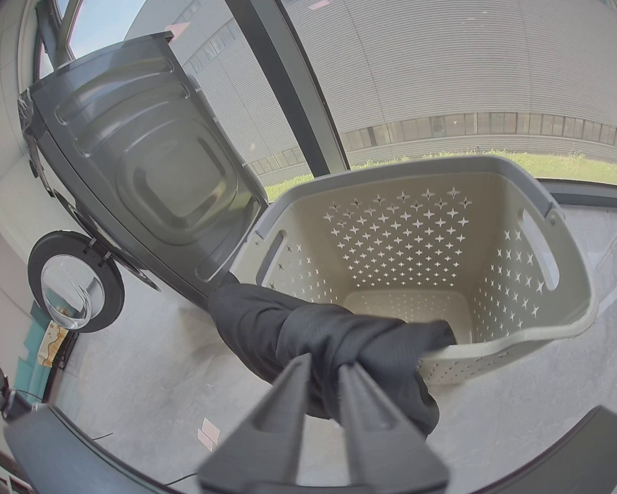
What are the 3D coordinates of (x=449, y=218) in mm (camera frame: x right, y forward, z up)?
(238, 292, 50)

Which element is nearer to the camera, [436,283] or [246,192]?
[436,283]

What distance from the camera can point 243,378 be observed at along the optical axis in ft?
1.664

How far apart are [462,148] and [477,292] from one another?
0.485 meters

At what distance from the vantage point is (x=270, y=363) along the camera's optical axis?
0.151m

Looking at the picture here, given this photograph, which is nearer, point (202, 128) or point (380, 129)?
point (202, 128)

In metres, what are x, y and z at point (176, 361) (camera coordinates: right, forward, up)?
(-0.542, 0.656, -0.459)

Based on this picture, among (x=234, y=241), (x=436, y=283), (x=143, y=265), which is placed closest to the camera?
(x=143, y=265)

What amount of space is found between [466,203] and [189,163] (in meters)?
0.568

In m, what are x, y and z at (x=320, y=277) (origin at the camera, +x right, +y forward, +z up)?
(0.025, 0.440, -0.067)

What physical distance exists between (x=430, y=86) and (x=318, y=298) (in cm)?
65.6

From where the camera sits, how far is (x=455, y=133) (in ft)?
1.585

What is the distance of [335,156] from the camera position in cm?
64.7

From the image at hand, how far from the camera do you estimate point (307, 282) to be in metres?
0.404

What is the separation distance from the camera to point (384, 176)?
28.8 cm

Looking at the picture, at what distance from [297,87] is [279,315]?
58.6 centimetres

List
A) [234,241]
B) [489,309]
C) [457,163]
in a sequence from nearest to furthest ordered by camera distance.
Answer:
[457,163] → [489,309] → [234,241]

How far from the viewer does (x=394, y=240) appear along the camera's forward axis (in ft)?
1.227

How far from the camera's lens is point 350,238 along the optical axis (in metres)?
0.407

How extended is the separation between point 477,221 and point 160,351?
1194mm

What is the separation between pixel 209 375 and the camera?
21.92 inches

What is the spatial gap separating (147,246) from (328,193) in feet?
1.219

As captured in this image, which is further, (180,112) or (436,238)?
(180,112)
